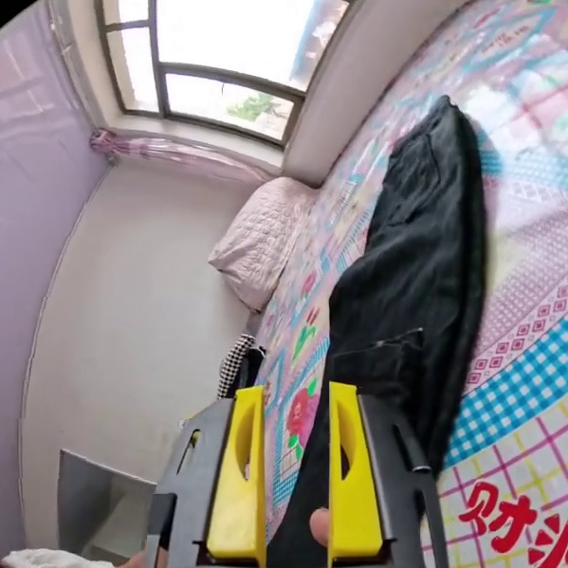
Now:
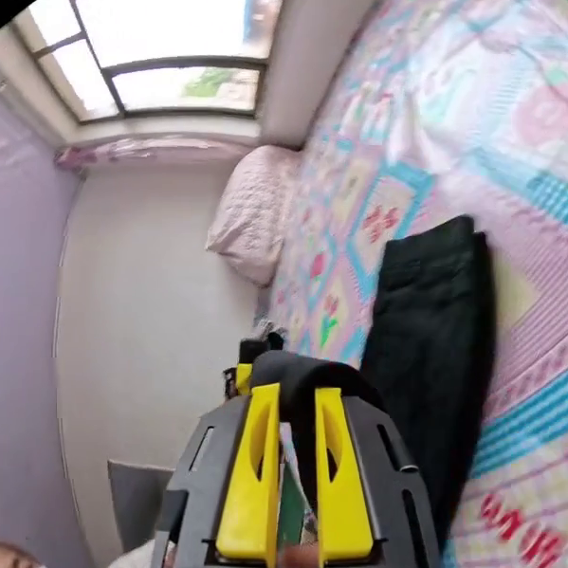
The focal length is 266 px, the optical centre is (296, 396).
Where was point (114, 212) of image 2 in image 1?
[131, 205]
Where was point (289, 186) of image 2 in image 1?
[300, 219]
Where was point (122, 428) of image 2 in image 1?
[86, 419]
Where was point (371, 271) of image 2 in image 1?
hidden
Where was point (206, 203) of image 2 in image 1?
[218, 221]
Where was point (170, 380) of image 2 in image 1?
[143, 383]
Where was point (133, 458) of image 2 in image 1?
[89, 453]
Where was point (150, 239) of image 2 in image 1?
[158, 240]
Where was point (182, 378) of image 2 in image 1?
[156, 384]
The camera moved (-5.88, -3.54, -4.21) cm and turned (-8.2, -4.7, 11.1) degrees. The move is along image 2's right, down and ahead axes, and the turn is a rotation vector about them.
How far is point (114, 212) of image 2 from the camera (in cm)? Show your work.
Same point in image 1: (131, 205)
Lens distortion: too large to triangulate
Depth ≈ 167.8 cm
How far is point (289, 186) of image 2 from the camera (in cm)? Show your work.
Same point in image 1: (300, 219)
Lens distortion: too large to triangulate
Depth ≈ 158.3 cm
